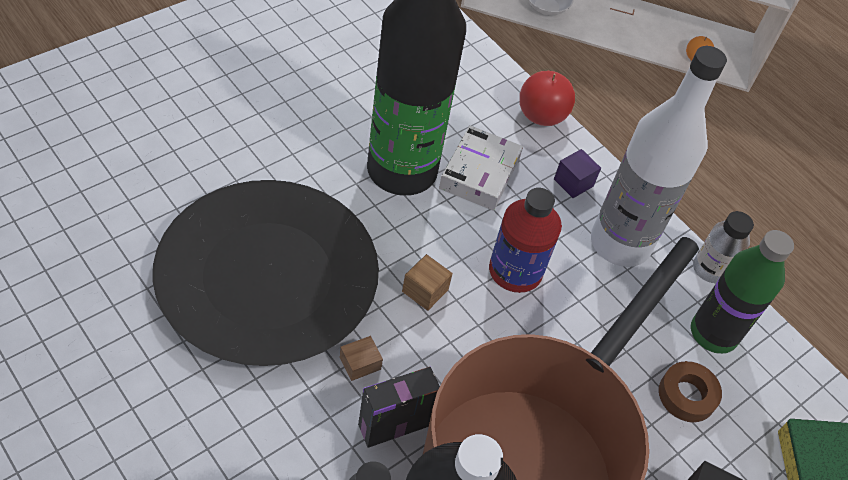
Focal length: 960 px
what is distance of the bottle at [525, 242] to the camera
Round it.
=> Around 102 centimeters.
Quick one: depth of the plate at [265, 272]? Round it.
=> Around 106 centimeters.
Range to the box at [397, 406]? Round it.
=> Around 91 centimeters.
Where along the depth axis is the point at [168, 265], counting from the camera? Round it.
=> Around 104 centimeters.
